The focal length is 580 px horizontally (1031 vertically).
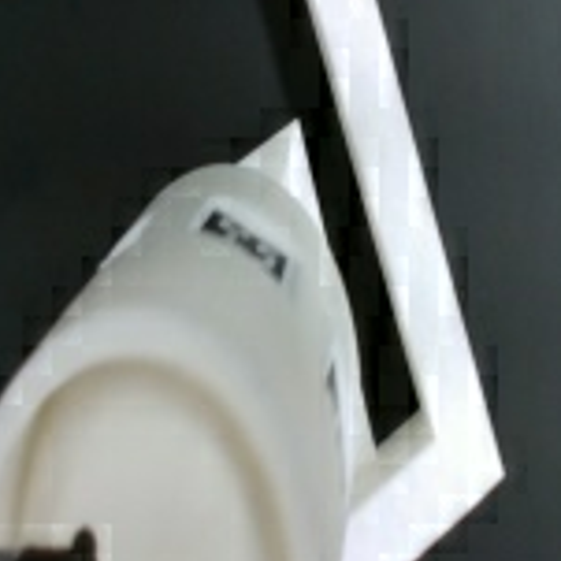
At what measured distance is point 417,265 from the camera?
8.43 inches

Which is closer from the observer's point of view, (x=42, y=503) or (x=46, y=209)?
(x=42, y=503)

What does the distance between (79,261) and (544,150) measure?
0.197 metres

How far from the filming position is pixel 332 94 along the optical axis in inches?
9.58

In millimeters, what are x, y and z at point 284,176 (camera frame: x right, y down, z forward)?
(1, -23, 231)

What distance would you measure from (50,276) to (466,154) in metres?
0.176

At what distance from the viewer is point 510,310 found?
0.804 feet

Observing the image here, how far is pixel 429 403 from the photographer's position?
0.216 metres

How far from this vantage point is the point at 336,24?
8.35 inches

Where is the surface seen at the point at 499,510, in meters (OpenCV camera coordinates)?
(0.095, 0.056, 0.249)

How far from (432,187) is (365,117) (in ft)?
0.155

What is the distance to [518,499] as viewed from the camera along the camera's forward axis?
9.77 inches

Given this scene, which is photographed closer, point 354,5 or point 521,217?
point 354,5

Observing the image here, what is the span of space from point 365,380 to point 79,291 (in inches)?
4.77

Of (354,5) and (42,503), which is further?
(354,5)

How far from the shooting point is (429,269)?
0.214 metres

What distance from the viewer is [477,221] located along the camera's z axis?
9.61 inches

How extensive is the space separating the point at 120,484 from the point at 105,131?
15.4 centimetres

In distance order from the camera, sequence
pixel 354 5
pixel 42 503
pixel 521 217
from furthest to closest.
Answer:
pixel 521 217, pixel 354 5, pixel 42 503

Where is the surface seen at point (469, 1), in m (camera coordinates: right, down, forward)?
(0.079, -0.066, 0.241)

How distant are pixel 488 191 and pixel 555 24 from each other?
0.158ft

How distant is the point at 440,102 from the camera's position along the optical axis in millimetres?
243

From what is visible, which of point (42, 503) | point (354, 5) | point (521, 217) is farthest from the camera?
point (521, 217)
